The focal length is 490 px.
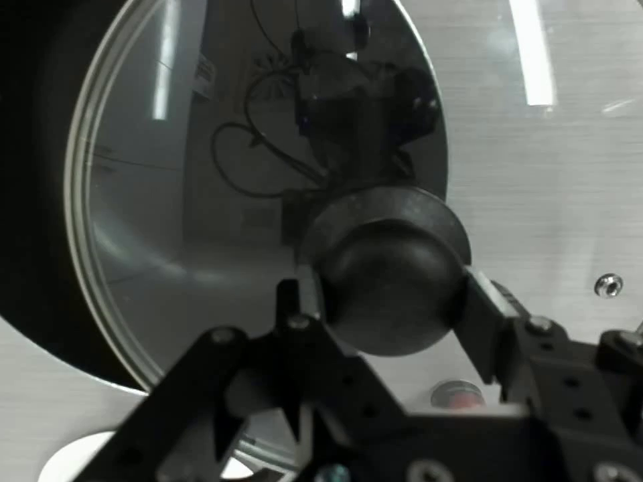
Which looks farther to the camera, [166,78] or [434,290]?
[166,78]

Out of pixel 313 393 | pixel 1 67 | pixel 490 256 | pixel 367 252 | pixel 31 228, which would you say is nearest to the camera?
pixel 313 393

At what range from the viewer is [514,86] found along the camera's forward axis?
0.989 feet

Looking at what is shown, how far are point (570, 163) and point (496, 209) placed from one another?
5.1 centimetres

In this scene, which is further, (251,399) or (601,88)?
(601,88)

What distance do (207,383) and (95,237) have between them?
0.126 metres

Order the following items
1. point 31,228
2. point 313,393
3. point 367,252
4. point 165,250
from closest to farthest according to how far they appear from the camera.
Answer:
point 313,393 < point 367,252 < point 165,250 < point 31,228

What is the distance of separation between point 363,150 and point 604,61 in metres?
0.188

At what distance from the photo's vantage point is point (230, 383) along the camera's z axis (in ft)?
0.341

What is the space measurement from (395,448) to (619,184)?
314mm

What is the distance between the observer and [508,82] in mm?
301

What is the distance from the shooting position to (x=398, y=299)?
154 millimetres

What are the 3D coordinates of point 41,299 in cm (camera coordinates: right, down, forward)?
(-16.2, 3.4, 27.6)

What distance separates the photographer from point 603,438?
0.084 metres

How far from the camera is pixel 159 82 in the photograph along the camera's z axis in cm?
18.7

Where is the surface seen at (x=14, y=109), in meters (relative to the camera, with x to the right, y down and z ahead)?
(-0.175, -0.075, 0.272)

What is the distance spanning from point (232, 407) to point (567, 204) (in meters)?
0.294

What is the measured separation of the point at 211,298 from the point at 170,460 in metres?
0.136

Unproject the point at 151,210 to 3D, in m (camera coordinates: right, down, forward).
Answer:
(-0.072, -0.013, 0.204)

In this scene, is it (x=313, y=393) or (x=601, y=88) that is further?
(x=601, y=88)

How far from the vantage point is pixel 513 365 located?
12.9 centimetres

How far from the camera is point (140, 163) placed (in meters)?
0.197

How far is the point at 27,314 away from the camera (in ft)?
0.867
